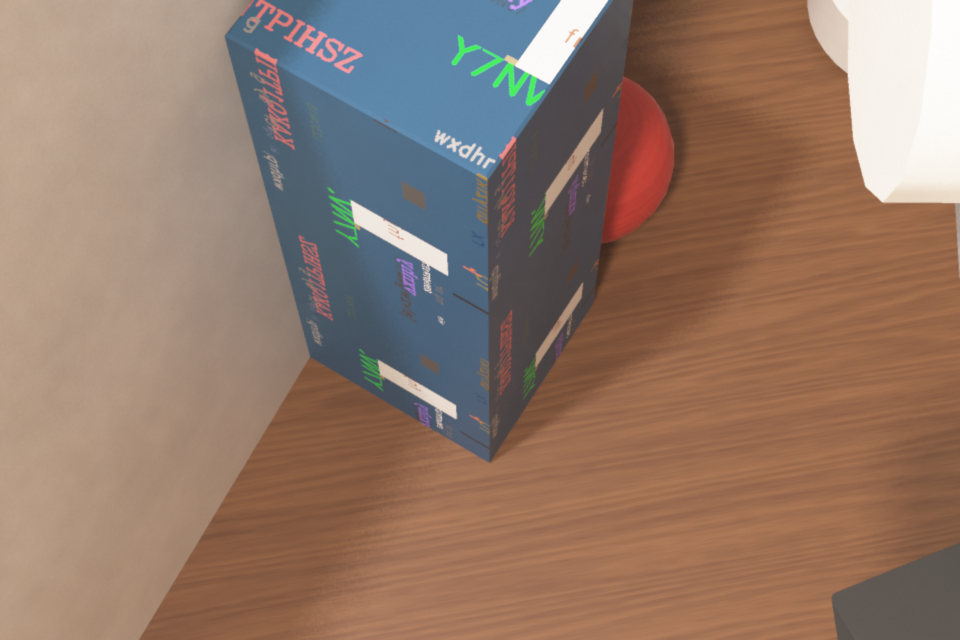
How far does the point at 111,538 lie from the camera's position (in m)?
0.48

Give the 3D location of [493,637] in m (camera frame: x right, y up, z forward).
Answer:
(0.004, -0.100, 0.545)

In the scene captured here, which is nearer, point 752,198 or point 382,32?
point 382,32

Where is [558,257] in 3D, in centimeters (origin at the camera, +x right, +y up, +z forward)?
(2.3, 1.8, 49.5)

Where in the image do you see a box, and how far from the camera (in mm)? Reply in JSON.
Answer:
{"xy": [437, 188], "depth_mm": 401}

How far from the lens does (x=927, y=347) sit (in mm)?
582

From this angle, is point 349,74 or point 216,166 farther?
point 216,166

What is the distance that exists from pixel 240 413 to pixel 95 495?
9.1cm

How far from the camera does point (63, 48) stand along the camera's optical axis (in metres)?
0.33

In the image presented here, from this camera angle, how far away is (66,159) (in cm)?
35.2

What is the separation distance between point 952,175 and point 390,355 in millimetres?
297

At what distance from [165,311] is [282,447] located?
13.8 centimetres

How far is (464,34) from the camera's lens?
395 mm

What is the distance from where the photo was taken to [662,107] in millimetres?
619

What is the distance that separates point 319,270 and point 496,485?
0.11m

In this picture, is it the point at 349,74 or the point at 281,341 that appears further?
the point at 281,341

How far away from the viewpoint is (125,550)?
0.49 metres

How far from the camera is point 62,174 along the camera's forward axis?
35.3 cm
